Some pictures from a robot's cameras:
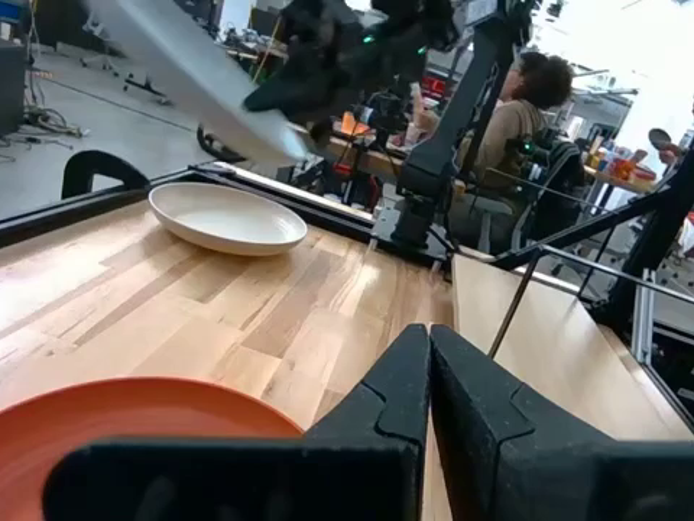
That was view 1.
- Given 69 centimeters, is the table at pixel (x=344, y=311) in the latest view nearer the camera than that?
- Yep.
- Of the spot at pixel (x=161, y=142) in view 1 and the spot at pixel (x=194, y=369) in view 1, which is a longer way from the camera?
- The spot at pixel (x=161, y=142) in view 1.
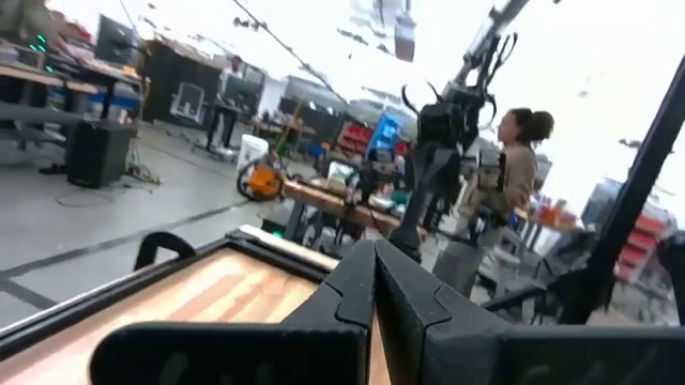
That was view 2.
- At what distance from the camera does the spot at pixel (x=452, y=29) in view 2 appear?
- Roughly 476.2 centimeters.
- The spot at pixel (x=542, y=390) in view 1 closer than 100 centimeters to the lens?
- Yep.
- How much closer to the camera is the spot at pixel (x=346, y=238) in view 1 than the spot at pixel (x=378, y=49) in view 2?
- 444.0 centimeters.
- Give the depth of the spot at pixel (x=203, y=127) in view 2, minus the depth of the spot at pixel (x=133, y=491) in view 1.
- 579.8 centimeters.
